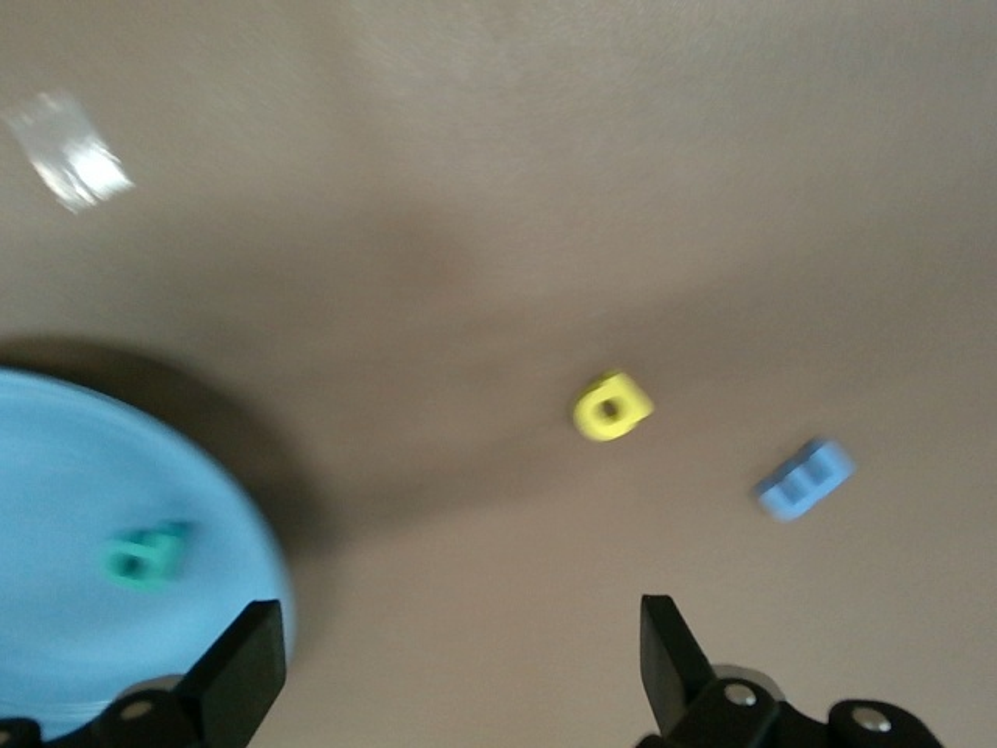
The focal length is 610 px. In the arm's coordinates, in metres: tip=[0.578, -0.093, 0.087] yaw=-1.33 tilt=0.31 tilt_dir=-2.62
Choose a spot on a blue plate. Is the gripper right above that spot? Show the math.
Blue plate: pixel (102, 482)
Going straight down, the gripper lands at: (456, 444)
Gap right in the image ≈ -0.141 m
Gap up in the image ≈ -0.003 m
Image right, in the arm's axes = (cos(yaw), sin(yaw)) = (cos(-1.33), sin(-1.33)) = (0.238, -0.971)
Image up, in the arm's axes = (-sin(yaw), cos(yaw)) = (0.971, 0.238)
Move = gap right × image right + gap up × image up = -0.141 × (0.238, -0.971) + (-0.003) × (0.971, 0.238) = (-0.036, 0.136) m
Target = tip + move = (0.578, -0.093) + (-0.036, 0.136) = (0.542, 0.043) m
Distance to move = √((-0.036)² + 0.136²) = 0.141 m
Lined up (within 0.02 m)? 0.141 ≥ 0.02, so no
